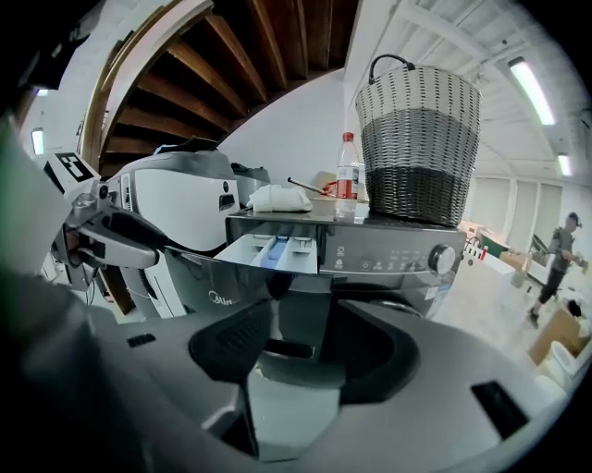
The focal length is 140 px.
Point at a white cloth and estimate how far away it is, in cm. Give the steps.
Position in the image: (277, 197)
Opposite edges: (249, 199), (307, 197)
Apparent span = sqrt((307 - 249)^2 + (199 - 197)^2) = 58 px
Real span ≈ 13.7 cm
Depth = focal length * real span / apparent span = 140 * 13.7 / 58 = 33.1 cm
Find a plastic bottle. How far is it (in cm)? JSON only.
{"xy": [347, 175], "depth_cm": 35.0}
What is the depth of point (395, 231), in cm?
23.0
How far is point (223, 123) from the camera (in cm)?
122.0
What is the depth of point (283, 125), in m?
1.371
